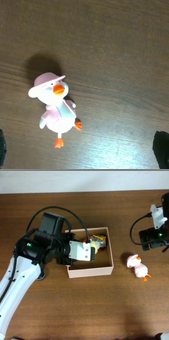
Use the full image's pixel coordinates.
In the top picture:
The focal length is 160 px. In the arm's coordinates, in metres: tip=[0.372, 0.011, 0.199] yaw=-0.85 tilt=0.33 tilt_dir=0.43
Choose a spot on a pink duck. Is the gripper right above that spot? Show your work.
Pink duck: pixel (54, 108)
Spot straight below the gripper: (70, 86)
Error right in the image ≈ -0.028 m
Error up in the image ≈ -0.029 m
Image right, in the arm's axes = (cos(yaw), sin(yaw)) = (cos(-0.85), sin(-0.85)) = (0.660, -0.751)
Image up, in the arm's axes = (-sin(yaw), cos(yaw)) = (0.751, 0.660)
Move = error right × image right + error up × image up = -0.028 × (0.660, -0.751) + (-0.029) × (0.751, 0.660) = (-0.040, 0.002) m
Goal = tip + move = (0.372, 0.011) + (-0.040, 0.002) = (0.332, 0.013) m
Distance to move = √((-0.040)² + 0.002²) = 0.040 m
Lined up (within 0.02 m)? 0.040 ≥ 0.02, so no
